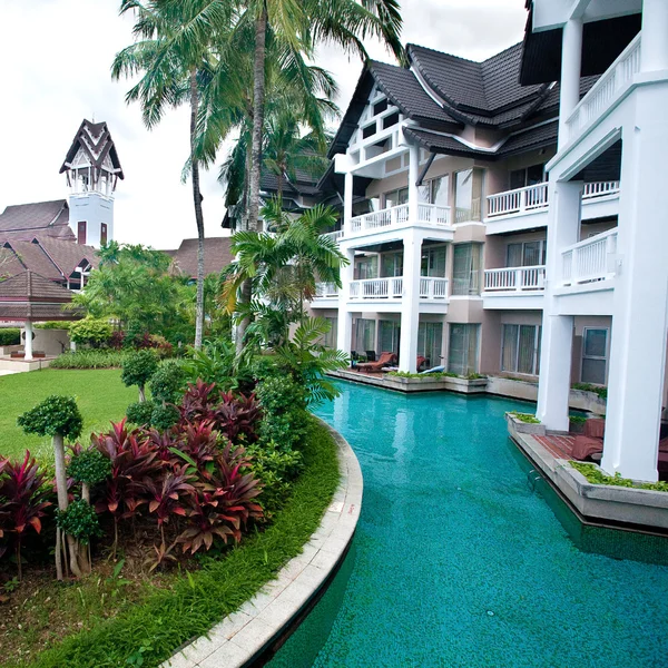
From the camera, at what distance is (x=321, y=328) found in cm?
920

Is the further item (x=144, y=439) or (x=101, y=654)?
(x=144, y=439)

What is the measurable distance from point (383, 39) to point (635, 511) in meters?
12.3

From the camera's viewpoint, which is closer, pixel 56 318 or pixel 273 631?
pixel 273 631

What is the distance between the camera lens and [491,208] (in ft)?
54.1

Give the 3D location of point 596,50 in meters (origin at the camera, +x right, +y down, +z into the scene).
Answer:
(5.82, -6.29, 10.30)

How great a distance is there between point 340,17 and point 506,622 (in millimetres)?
13381

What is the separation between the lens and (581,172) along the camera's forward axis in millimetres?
9289

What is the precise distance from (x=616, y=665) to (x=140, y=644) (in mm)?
3697

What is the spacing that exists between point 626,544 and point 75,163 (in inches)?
2322

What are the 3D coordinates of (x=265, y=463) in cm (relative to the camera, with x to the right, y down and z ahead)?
(-89, 169, 605)

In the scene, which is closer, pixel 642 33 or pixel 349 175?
pixel 642 33

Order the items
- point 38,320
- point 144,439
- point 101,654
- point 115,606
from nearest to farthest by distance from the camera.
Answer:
point 101,654, point 115,606, point 144,439, point 38,320

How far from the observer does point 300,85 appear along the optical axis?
1362 cm

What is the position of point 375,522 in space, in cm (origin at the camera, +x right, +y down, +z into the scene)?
(55, 251, 616)

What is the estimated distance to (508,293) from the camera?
15.6 meters

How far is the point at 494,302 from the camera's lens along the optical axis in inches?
634

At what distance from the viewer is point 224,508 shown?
459cm

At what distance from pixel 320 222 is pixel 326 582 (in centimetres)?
708

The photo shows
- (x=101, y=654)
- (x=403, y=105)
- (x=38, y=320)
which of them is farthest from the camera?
(x=38, y=320)

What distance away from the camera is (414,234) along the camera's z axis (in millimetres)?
16562

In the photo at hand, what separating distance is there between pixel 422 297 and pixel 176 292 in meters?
12.8

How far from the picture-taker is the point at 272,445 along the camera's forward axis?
6.42 m
